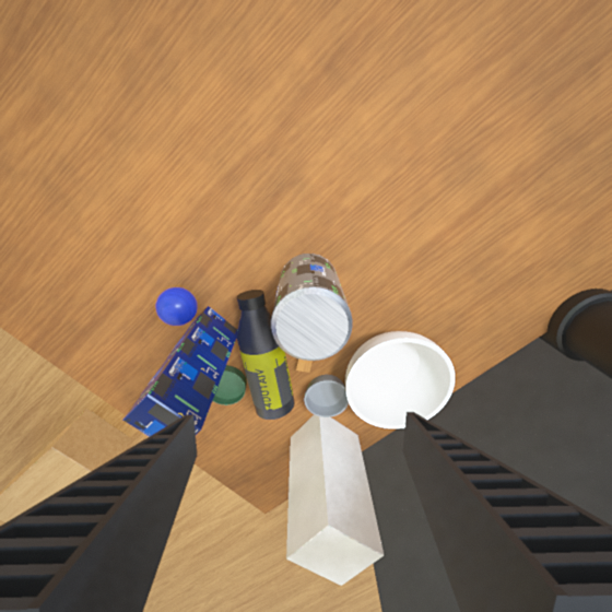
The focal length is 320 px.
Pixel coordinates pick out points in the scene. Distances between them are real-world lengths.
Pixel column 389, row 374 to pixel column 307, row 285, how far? 22 cm
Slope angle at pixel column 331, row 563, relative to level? 0°
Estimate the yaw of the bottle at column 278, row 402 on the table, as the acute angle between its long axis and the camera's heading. 6°
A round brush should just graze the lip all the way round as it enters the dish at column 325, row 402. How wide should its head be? 5 cm
